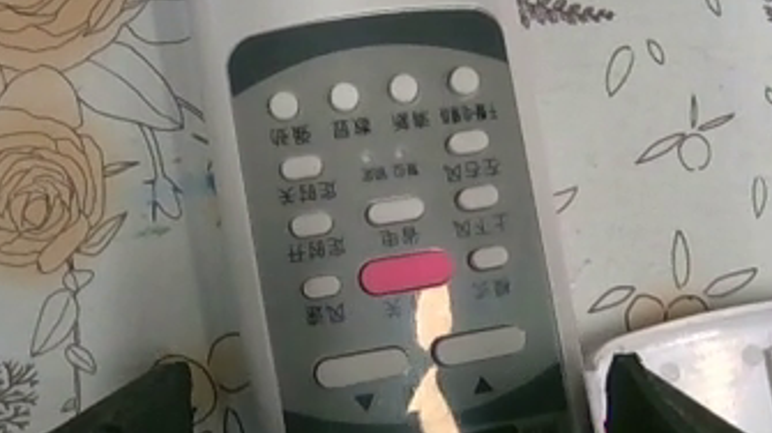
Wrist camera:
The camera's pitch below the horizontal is 81°.
